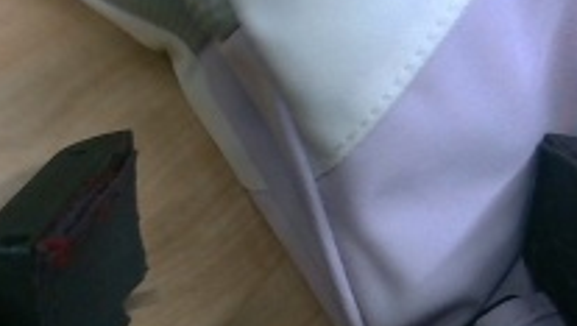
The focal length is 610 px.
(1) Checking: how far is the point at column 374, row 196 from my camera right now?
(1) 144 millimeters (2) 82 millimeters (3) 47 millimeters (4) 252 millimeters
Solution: 2
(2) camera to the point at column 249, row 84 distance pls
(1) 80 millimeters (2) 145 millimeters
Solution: 1
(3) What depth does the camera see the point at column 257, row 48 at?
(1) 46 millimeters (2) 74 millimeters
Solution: 2
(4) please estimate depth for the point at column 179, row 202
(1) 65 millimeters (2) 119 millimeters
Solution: 2
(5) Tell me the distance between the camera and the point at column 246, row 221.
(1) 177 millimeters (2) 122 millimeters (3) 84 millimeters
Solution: 2
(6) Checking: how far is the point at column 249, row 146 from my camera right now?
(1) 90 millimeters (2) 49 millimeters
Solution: 1
